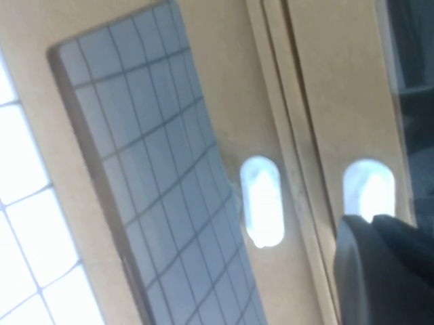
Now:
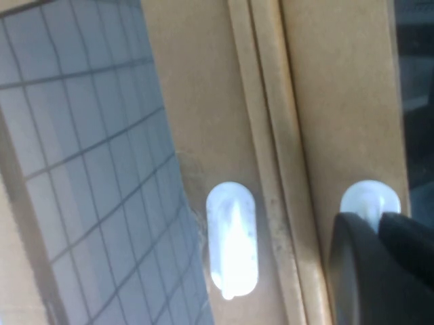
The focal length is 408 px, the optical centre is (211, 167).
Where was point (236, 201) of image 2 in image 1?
[264, 171]
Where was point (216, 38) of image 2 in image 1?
[241, 44]
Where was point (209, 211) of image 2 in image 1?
[242, 180]
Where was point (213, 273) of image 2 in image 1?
[248, 228]
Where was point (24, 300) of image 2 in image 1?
[105, 255]
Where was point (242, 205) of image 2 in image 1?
[269, 174]
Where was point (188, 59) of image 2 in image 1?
[220, 61]
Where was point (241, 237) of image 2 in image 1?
[268, 200]
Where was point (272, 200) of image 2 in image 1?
[292, 170]
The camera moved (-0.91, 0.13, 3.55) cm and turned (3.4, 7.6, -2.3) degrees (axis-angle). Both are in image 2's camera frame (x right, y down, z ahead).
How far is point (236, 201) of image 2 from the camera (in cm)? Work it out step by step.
Same point in image 1: (264, 171)
Lens distortion: small
Corrected for the turn = (264, 171) rotated by (-3.4, -7.6, 2.3) degrees = (209, 196)
Shift in x = 209 - 236 = -27 px
Pixels from centre = 209 - 211 = -2 px
Depth = (focal length · move right - pixels from centre · move ahead) / shift = (408 · (-0.91) - (-2) · 3.55) / (-27) = (-371.28 - (-7.1)) / (-27) = -364.18 / (-27) = 13.5 cm
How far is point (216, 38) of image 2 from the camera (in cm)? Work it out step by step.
Same point in image 1: (241, 44)
Lens distortion: small
Corrected for the turn = (241, 44) rotated by (-3.4, -7.6, 2.3) degrees = (191, 70)
Shift in y = 70 - 38 = 32 px
Pixels from centre = 70 - 167 = -97 px
Depth = (focal length · move down - pixels from centre · move ahead) / shift = (408 · 0.13 - (-97) · 3.55) / 32 = (53.04 - (-344.35)) / 32 = 397.39 / 32 = 12.4 cm
